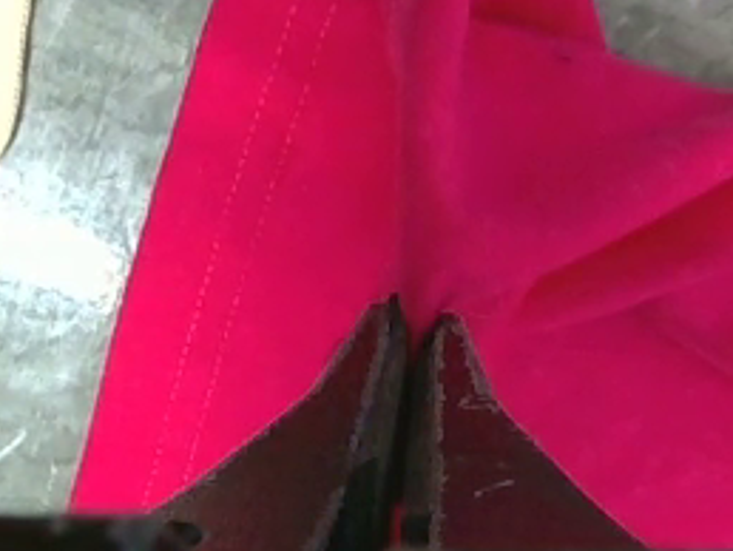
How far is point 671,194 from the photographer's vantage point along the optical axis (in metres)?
0.191

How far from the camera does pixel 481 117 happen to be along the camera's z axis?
0.192 metres

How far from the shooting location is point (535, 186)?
0.191m

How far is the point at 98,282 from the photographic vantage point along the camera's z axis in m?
0.210

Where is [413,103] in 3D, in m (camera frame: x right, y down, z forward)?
(0.008, -0.027, 0.175)

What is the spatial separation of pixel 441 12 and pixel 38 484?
12.1 cm

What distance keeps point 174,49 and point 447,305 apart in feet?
0.251

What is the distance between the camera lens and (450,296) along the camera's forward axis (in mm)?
152

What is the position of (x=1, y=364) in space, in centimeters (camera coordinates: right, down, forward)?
(-6.7, 1.6, 21.5)

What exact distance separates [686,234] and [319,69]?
7.3 centimetres

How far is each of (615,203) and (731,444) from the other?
0.220ft

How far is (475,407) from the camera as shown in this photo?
10.7cm

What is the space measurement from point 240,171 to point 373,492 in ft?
0.385

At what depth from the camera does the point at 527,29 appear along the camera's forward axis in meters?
0.190

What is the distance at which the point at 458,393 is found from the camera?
111mm

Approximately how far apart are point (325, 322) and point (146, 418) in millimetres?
40

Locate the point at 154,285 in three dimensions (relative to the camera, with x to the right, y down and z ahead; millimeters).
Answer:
(-38, 1, 208)

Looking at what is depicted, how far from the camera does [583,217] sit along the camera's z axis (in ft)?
0.618
